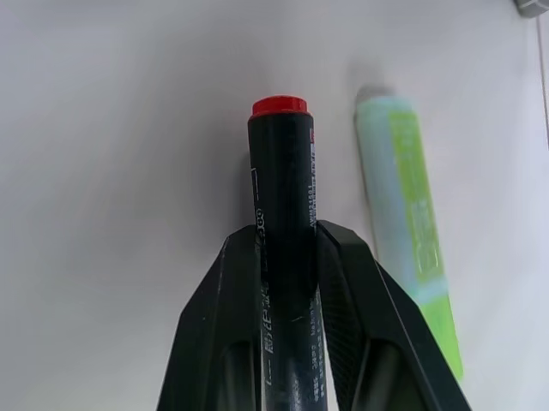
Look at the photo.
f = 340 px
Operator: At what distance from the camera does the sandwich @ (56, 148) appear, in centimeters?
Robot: I can't find the sandwich in this picture.
Operator: How much distance separates the camera from the point at (400, 177), in centimeters?
Robot: The image puts the point at (400, 177) at a depth of 14.2 cm.
Operator: Given the point at (220, 95) and the point at (420, 145), return the one closer to the camera.
Robot: Looking at the point at (220, 95) and the point at (420, 145), what sits nearer the lens is the point at (220, 95).
Operator: how far away is the green marker @ (411, 258) from the camera in this shot
Measure in centimeters.
Robot: The distance from the camera to the green marker @ (411, 258) is 14.2 cm.
